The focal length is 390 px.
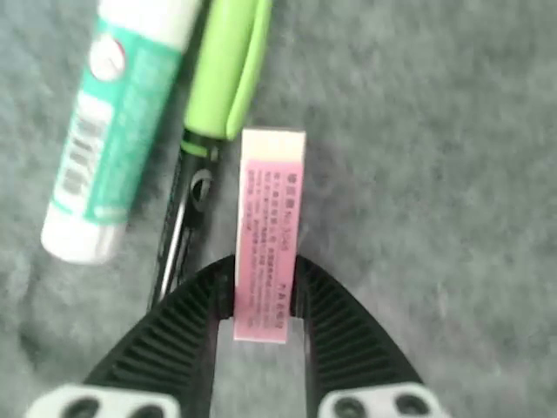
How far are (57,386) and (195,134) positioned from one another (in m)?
0.10

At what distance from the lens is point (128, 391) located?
3.01 inches

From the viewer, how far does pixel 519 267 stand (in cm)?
12.3

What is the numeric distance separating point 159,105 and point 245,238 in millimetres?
40

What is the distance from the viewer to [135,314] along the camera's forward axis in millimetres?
128

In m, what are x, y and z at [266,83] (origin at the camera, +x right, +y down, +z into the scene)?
(-0.006, -0.035, 0.108)

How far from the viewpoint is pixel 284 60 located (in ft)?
0.35

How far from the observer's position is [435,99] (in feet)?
0.36

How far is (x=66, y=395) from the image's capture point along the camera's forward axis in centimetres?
7.3

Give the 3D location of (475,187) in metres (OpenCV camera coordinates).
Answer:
(0.056, -0.006, 0.116)

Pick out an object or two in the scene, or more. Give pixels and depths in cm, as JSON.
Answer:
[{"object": "eraser", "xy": [270, 209], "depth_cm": 10.4}, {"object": "glue stick", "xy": [109, 149], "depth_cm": 9.5}, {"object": "green pen", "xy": [228, 70], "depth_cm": 9.6}]

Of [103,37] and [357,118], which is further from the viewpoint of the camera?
[357,118]

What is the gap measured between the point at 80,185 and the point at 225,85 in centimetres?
4.4

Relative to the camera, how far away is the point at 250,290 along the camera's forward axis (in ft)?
0.37

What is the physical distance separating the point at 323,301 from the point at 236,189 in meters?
0.04

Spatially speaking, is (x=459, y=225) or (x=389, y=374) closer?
(x=389, y=374)

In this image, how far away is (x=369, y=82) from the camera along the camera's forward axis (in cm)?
10.8
